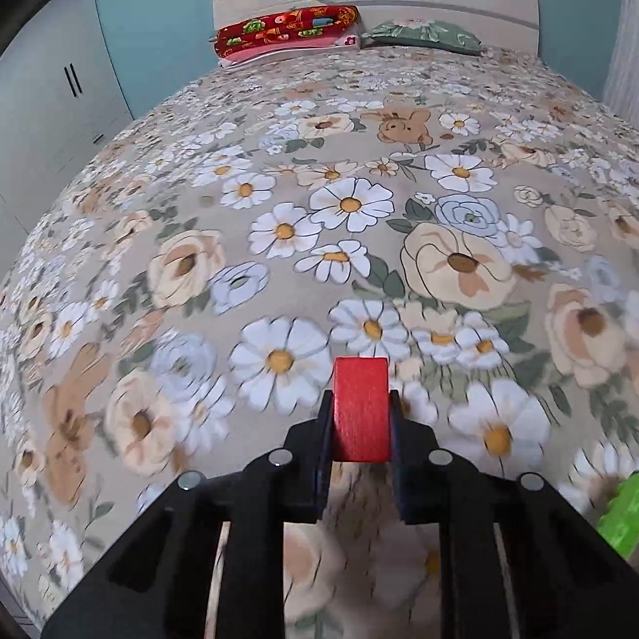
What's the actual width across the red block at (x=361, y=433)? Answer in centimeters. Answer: about 1.9 cm
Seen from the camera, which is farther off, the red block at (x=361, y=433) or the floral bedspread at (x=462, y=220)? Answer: the floral bedspread
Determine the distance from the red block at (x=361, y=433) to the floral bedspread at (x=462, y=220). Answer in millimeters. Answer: about 211 mm
